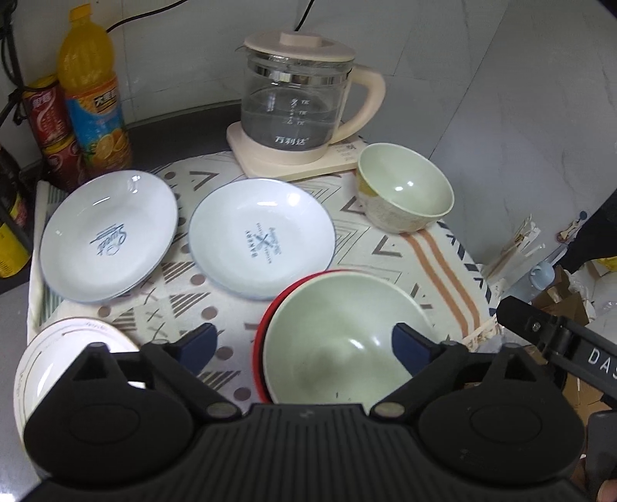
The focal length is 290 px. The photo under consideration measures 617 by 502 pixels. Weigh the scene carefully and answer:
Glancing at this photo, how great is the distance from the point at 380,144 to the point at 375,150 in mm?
13

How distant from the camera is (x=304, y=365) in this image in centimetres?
24.8

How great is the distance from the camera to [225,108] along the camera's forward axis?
0.44 m

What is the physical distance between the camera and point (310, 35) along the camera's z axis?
289mm

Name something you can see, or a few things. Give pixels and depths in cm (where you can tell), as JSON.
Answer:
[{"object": "red bowl", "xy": [263, 327], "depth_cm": 21.0}, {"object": "patterned cloth", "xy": [386, 246], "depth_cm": 37.3}, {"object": "glass kettle", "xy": [297, 96]}, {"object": "pale green bowl", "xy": [339, 340], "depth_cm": 27.5}, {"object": "orange drink bottle", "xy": [93, 96], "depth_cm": 23.5}]

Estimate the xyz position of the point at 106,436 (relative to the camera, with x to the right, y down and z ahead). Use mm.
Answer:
(-43, 39, 41)

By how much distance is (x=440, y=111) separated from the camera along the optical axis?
0.76 metres

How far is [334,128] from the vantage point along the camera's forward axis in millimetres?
388

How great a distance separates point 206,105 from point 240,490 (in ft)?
1.72

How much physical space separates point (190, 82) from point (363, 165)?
311 mm

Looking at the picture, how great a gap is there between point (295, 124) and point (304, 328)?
24.7 centimetres

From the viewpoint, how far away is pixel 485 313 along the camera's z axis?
35.7cm

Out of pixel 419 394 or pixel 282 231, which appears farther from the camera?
pixel 282 231

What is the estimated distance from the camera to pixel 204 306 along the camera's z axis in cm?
28.7

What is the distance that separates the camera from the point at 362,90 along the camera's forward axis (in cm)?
56.8

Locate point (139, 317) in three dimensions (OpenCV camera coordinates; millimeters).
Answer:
(-175, 65, 262)

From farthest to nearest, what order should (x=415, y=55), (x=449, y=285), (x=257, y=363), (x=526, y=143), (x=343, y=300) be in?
(x=526, y=143) > (x=415, y=55) > (x=449, y=285) > (x=343, y=300) > (x=257, y=363)

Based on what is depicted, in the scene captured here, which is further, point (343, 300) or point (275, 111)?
point (275, 111)
